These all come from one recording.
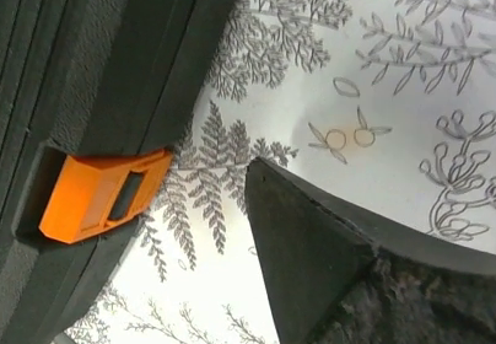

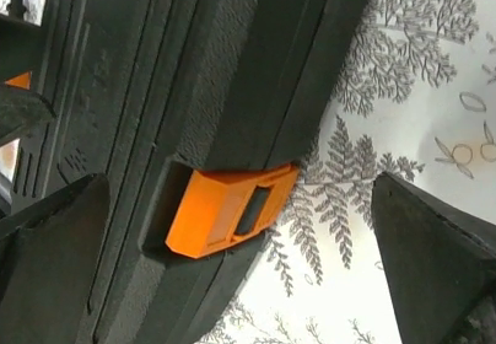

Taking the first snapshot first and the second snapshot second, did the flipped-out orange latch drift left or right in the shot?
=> right
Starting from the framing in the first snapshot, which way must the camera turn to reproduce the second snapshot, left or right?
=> left
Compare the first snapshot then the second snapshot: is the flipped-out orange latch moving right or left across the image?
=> right
